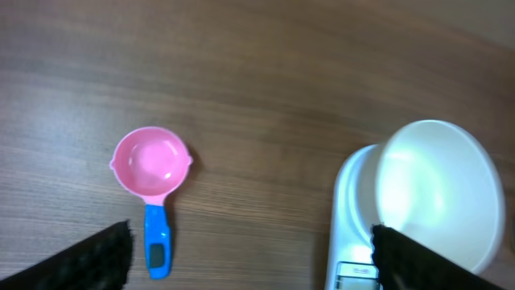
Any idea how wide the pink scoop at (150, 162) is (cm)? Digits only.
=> 7.3
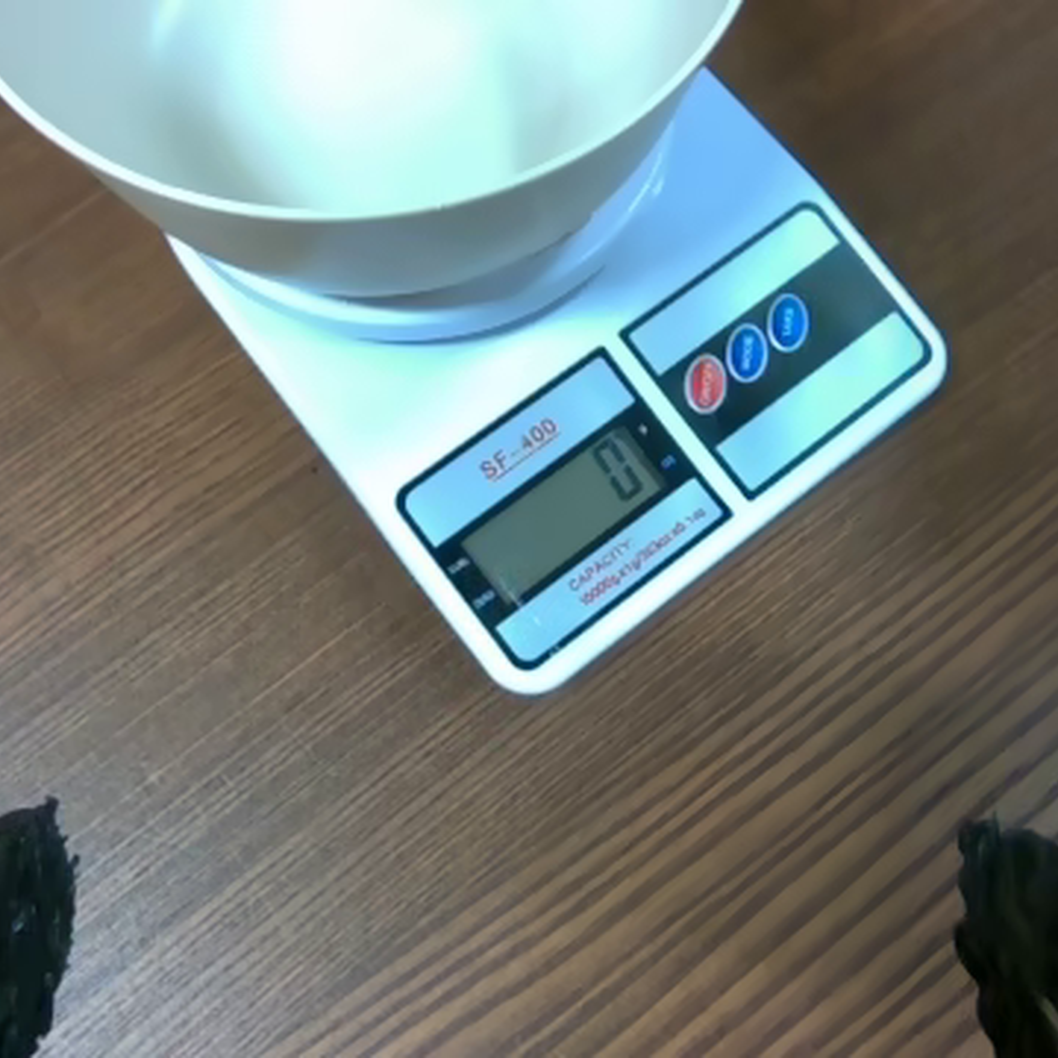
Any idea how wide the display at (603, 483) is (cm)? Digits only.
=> 1.9
